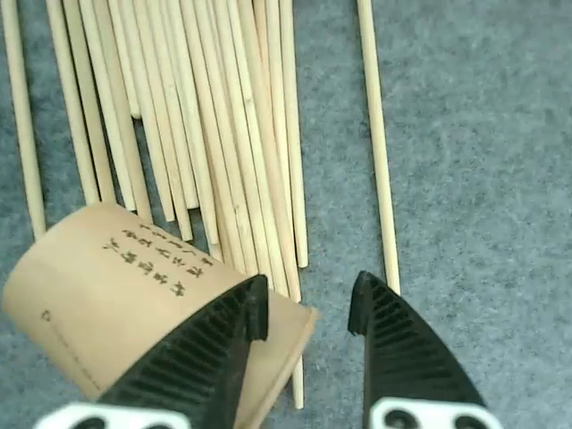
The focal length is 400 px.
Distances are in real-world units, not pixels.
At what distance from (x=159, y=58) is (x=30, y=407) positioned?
17.2 cm

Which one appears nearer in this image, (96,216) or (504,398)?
(96,216)

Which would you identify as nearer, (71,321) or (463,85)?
(71,321)

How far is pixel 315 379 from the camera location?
0.617 ft

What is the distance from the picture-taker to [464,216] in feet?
0.600

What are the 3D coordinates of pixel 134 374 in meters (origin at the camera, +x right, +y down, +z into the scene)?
(-0.034, 0.034, 0.085)

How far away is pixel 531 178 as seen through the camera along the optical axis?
0.182m

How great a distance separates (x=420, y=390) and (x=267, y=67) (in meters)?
0.143

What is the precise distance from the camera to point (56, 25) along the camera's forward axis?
0.173 metres

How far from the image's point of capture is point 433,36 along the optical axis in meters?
0.178

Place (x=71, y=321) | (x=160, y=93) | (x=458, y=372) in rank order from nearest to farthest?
(x=458, y=372)
(x=71, y=321)
(x=160, y=93)

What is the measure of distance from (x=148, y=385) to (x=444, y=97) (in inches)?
6.35

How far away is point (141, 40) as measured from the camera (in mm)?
172

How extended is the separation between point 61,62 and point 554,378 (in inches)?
10.46

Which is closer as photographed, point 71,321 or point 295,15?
point 71,321

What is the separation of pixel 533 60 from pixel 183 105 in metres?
0.154

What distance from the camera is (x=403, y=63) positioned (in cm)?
17.8

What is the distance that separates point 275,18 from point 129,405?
157 mm

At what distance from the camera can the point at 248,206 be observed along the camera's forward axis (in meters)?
0.181

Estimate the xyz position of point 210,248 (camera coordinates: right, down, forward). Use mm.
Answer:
(-38, 15, 178)

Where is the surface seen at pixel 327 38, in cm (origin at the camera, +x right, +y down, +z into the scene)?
(1.4, -7.7, 17.8)

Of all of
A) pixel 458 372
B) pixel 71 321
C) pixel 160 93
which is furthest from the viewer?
pixel 160 93

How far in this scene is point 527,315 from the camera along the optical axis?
0.187 metres
